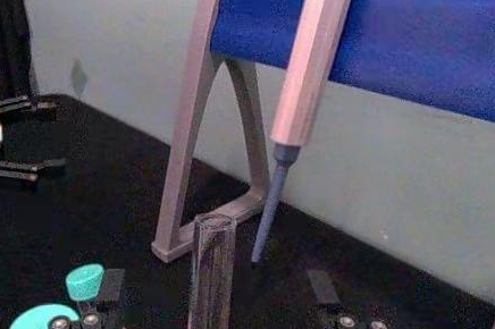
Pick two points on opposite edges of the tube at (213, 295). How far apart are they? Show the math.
Physical size ≈ 1.8 cm
Endpoints: (190, 294), (231, 297)
Apparent size = √((231 - 190)² + (297 - 294)²) = 41 px
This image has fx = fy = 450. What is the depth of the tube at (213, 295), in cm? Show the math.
Distance from the camera = focal length · physical size / apparent size = 450 · 1.8 / 41 = 19.8 cm
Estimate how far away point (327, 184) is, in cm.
49.0
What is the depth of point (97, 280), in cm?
24.3
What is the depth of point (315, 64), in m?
0.285
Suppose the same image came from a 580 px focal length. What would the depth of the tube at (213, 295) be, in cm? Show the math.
Distance from the camera = focal length · physical size / apparent size = 580 · 1.8 / 41 = 25.5 cm
